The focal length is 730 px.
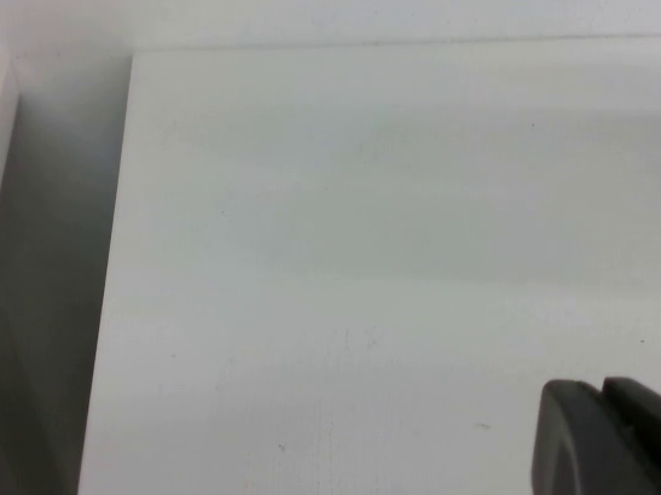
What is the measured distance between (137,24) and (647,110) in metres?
0.381

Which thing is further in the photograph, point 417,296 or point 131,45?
point 131,45

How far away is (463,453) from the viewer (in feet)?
0.981

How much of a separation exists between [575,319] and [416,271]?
81mm

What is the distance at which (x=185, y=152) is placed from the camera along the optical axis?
461 mm

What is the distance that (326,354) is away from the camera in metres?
0.336

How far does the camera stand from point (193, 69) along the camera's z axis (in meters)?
0.548

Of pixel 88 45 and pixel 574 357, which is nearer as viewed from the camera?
pixel 574 357

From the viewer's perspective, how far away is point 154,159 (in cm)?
45.3

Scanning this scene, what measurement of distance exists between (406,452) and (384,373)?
4.1 centimetres

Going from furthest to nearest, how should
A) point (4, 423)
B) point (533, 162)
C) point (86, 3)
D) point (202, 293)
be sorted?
point (4, 423) > point (86, 3) > point (533, 162) > point (202, 293)

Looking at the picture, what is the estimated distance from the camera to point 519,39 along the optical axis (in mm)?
609

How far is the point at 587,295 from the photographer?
0.375m

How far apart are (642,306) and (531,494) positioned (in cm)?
13.2

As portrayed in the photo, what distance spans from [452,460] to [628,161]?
26.7cm

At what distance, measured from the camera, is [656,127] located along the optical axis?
50.8 centimetres

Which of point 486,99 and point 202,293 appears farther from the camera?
point 486,99

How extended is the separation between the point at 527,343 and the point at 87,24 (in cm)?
40.9

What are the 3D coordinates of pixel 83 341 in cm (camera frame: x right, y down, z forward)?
(-26.2, 10.0, 77.0)

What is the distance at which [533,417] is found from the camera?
1.032 ft

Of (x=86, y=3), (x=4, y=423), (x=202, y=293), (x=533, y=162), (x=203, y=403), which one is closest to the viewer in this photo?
(x=203, y=403)

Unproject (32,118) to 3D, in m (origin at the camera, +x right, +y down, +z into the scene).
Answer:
(-0.247, -0.107, 0.601)

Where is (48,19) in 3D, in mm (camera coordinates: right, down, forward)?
(-212, -172, 550)
